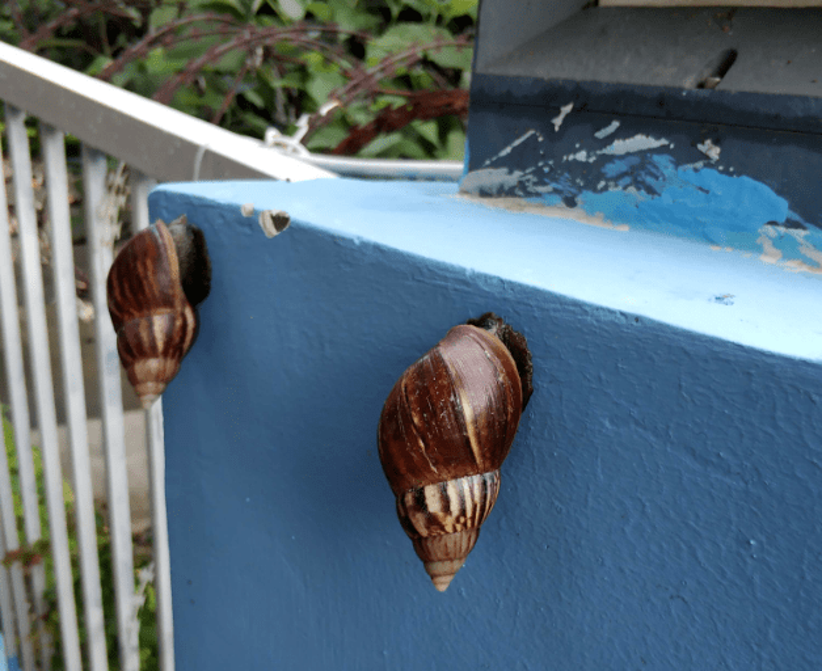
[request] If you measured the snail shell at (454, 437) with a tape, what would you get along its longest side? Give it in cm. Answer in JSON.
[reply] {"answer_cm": 8.3}
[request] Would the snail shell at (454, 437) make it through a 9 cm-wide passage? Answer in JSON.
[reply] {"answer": true}
